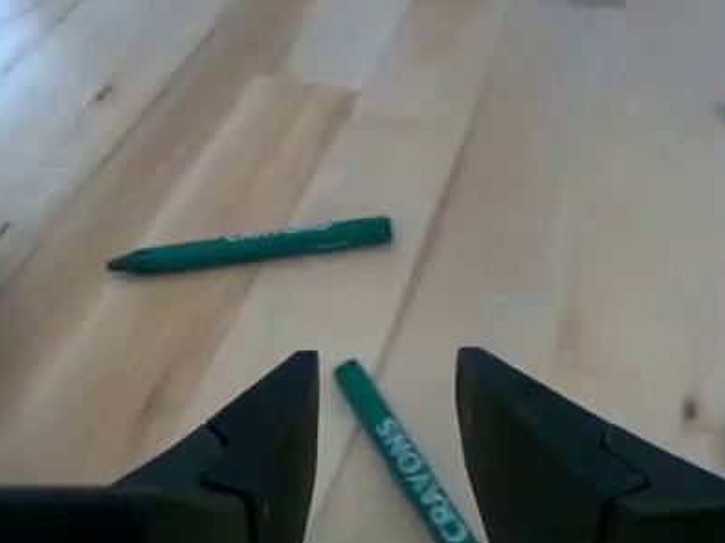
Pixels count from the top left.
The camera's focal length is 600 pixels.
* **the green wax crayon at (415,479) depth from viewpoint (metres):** 0.137
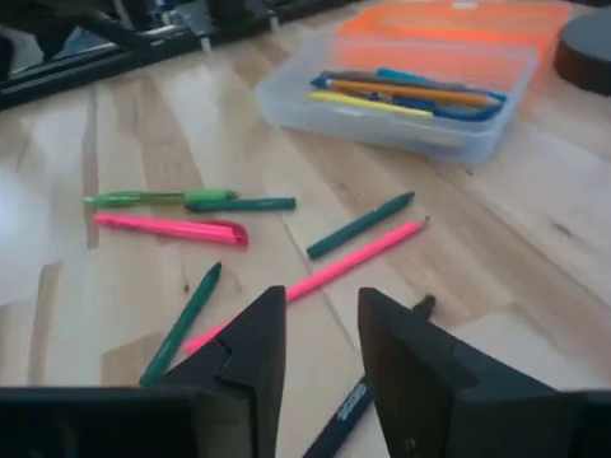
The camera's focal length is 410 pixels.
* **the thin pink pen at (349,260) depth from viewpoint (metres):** 0.252
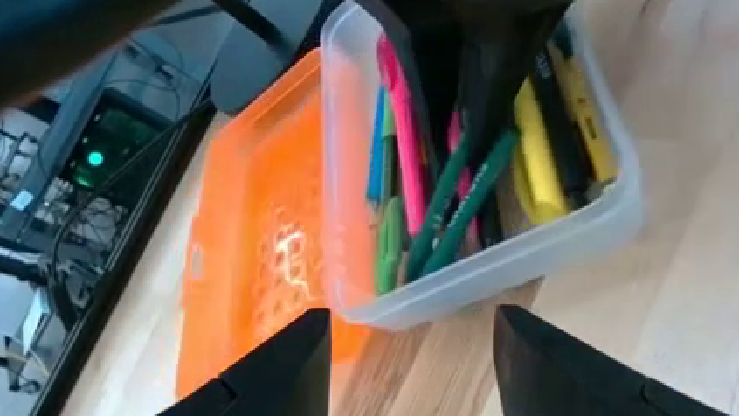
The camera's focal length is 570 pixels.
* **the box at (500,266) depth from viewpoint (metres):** 0.205
